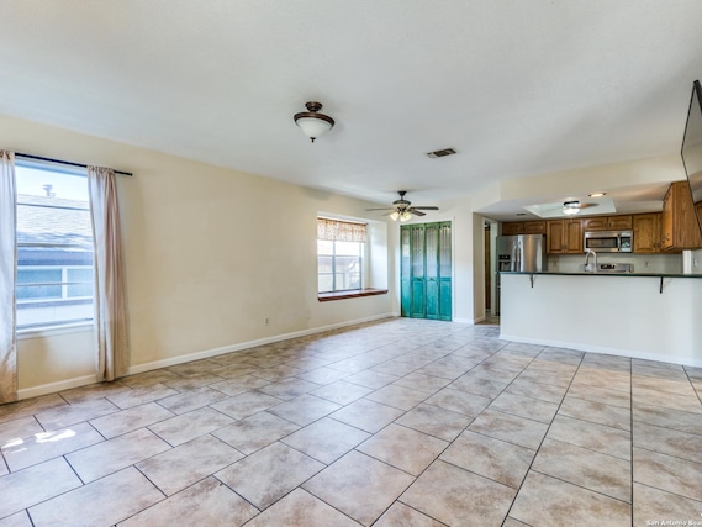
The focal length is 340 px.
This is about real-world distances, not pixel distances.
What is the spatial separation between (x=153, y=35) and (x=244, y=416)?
9.03ft

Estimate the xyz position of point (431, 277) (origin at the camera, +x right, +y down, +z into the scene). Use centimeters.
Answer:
(175, 29, 740)

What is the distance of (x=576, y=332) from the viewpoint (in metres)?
4.90

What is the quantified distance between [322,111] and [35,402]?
3750mm

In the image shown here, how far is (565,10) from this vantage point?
5.86ft

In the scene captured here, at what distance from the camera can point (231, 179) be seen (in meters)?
4.94

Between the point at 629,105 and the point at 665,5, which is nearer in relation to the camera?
the point at 665,5

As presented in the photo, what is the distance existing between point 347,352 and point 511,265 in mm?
4826

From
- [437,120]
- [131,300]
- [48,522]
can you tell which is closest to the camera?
[48,522]

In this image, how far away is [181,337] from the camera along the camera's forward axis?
4428 mm

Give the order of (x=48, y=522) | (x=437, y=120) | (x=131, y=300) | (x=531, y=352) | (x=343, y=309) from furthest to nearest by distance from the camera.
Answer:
(x=343, y=309)
(x=531, y=352)
(x=131, y=300)
(x=437, y=120)
(x=48, y=522)

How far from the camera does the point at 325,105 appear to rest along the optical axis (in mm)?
2909

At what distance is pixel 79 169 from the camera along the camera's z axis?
3599 millimetres

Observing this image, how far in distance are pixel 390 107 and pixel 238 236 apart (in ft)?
9.93

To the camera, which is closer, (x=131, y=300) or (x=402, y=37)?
(x=402, y=37)

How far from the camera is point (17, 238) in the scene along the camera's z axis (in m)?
3.32

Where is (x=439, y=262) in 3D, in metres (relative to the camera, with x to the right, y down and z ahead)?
(1.90, -0.03, 7.27)

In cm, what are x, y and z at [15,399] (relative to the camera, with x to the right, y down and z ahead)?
(-310, 126, 323)

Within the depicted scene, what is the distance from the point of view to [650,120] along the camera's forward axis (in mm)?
3088

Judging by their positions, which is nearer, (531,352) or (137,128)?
(137,128)

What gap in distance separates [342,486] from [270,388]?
1728mm

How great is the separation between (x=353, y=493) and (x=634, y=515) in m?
1.41

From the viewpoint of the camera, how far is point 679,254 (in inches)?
259
